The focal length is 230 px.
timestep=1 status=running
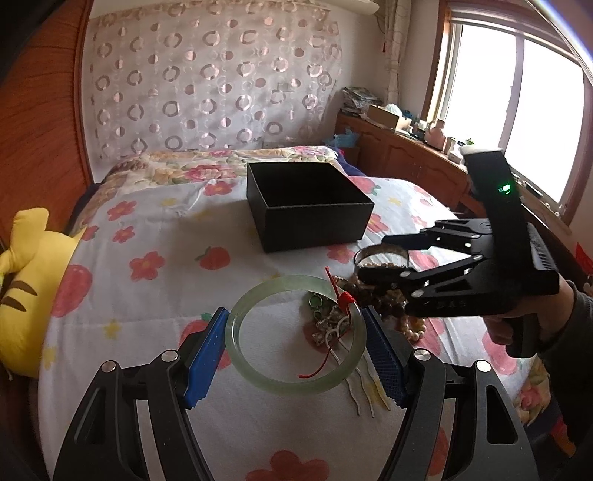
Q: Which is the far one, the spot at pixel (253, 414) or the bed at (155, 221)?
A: the bed at (155, 221)
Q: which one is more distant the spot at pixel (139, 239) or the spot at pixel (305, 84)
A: the spot at pixel (305, 84)
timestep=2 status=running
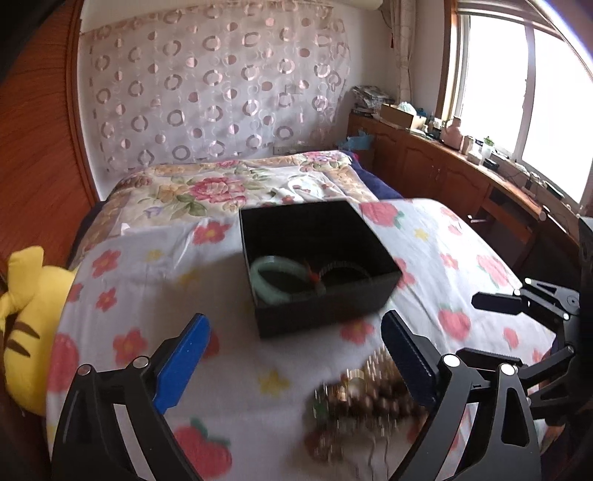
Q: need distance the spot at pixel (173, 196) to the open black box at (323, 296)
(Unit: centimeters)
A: 95.3cm
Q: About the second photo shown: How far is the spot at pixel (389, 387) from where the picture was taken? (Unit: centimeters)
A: 14.7cm
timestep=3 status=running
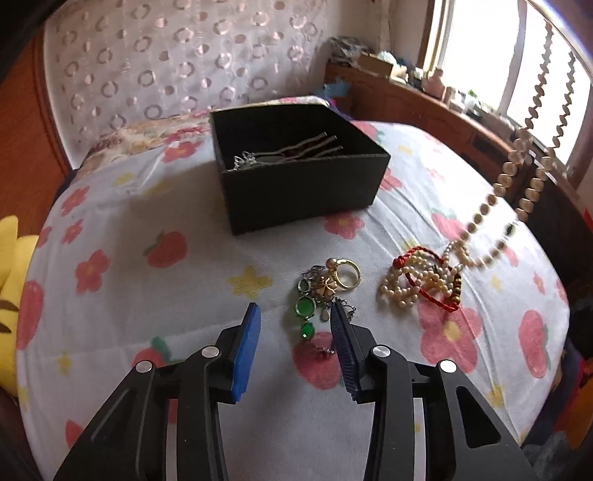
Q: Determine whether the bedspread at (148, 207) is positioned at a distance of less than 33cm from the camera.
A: yes
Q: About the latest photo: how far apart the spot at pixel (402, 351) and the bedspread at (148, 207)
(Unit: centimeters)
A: 23.8cm
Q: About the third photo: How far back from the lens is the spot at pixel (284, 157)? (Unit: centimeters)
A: 19.3cm
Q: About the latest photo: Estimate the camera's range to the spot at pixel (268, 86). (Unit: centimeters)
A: 160.6cm
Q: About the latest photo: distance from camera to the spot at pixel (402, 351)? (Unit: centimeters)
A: 12.2cm
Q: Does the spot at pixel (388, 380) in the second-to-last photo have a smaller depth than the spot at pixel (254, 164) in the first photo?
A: yes
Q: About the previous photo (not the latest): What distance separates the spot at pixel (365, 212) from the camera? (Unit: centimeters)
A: 35.4cm
